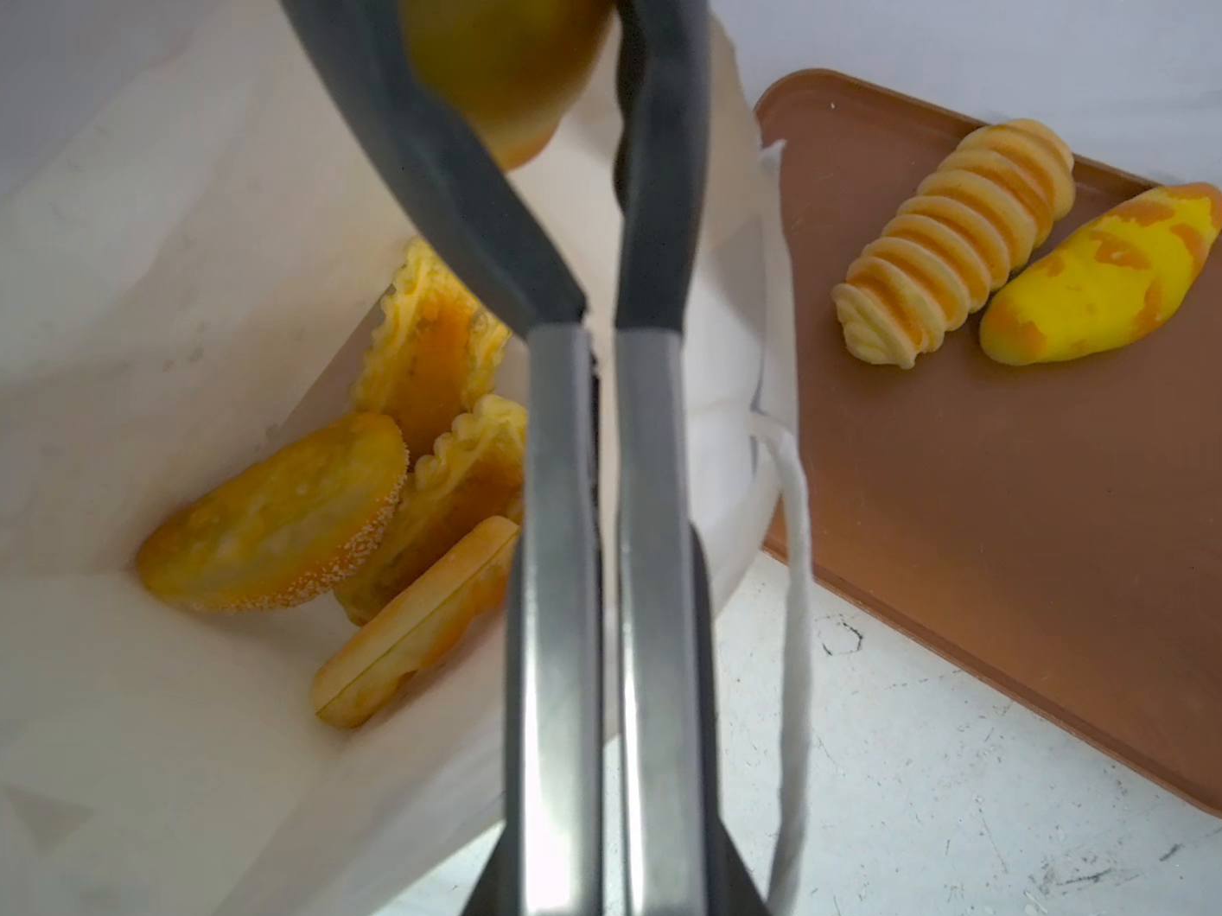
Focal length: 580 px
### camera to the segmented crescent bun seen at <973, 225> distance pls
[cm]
29.8 centimetres

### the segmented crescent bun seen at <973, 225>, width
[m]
0.064 metres

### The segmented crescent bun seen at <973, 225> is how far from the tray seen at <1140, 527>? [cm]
16.6 centimetres

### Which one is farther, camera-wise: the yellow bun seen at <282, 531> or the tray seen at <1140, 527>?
The tray

